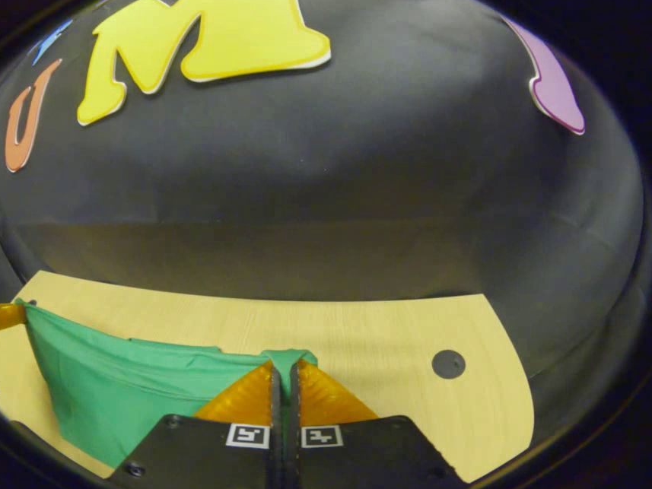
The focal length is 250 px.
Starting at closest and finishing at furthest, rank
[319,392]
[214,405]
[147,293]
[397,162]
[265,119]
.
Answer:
[214,405]
[319,392]
[265,119]
[397,162]
[147,293]

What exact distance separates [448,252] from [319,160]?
0.224 metres

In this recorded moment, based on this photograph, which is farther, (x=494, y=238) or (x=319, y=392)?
(x=494, y=238)

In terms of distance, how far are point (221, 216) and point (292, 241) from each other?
8.9 cm

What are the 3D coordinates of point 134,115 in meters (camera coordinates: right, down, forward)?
(-0.208, -0.176, 0.172)

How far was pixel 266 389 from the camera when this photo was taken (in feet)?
0.307

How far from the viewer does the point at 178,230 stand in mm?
262

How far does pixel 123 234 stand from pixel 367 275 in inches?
14.36

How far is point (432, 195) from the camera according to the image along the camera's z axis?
0.247 metres

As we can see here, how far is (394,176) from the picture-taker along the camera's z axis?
23.2cm

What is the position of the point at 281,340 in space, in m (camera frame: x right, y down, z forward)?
(-0.059, 0.152, 0.310)

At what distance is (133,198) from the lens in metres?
0.229

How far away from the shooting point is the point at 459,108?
0.588 ft

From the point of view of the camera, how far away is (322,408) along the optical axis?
0.078 metres

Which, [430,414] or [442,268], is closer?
[430,414]

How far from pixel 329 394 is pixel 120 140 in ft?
1.128

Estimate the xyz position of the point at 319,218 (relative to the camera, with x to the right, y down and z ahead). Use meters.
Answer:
(-0.006, -0.032, 0.263)

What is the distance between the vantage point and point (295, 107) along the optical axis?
18.8cm

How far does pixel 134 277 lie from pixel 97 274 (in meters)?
0.115

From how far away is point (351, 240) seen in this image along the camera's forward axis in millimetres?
288

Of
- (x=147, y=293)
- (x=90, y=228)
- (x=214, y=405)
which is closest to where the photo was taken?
(x=214, y=405)

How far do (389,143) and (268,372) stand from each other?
9.08 inches
